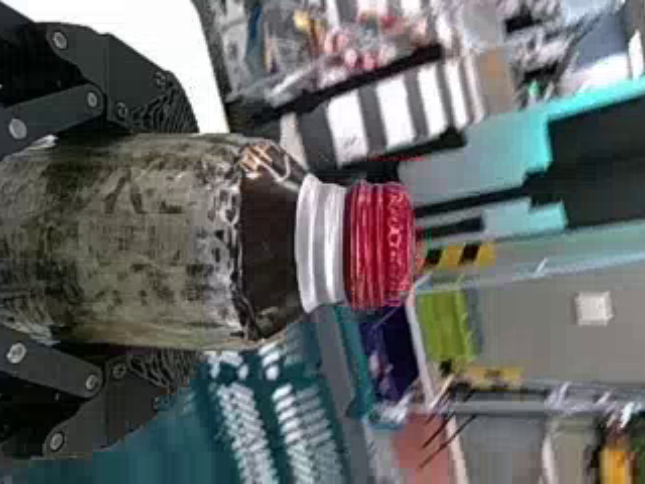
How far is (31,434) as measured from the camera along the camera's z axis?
0.115 metres

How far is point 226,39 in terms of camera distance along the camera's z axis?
6.477 feet

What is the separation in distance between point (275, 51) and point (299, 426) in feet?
5.107

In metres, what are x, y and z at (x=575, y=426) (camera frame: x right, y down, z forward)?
(1.458, 1.066, 2.387)

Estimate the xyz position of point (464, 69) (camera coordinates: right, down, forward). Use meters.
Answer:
(1.769, -2.141, 5.262)

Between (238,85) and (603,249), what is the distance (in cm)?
171.3

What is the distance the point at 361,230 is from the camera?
13.3cm

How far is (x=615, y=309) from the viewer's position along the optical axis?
69.97 inches

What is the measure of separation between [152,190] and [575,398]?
2.309 metres

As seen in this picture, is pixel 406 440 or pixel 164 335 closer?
pixel 164 335

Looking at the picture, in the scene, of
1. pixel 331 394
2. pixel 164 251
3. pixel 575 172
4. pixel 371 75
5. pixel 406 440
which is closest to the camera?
pixel 164 251

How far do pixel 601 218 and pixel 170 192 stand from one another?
1349mm

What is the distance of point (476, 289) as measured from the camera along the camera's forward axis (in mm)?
2119

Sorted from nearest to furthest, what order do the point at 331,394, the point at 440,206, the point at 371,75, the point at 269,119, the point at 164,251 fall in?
the point at 164,251, the point at 331,394, the point at 440,206, the point at 371,75, the point at 269,119

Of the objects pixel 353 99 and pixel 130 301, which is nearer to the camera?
pixel 130 301

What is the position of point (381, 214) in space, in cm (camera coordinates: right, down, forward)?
(1.9, -0.8, 13.5)

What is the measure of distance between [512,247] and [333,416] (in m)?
1.744

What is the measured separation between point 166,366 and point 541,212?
6.658 feet

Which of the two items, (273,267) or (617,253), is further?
(617,253)

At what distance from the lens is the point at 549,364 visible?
1.981 metres

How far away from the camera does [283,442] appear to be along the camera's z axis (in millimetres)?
519

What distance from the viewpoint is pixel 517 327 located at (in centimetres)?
203.7

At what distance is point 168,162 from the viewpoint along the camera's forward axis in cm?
13.2
